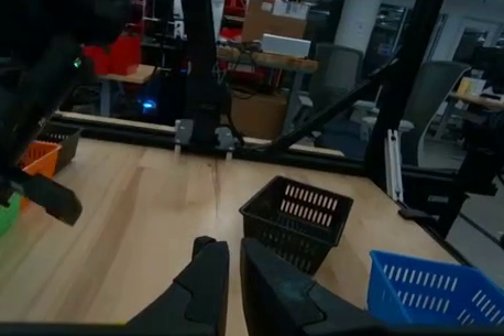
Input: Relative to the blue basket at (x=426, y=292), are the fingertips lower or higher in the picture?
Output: The fingertips are higher in the picture.
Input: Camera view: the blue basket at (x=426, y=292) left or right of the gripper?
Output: Should be right.
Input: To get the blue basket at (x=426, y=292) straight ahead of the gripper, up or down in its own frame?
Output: Move down.
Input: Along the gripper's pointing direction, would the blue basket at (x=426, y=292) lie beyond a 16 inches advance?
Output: No
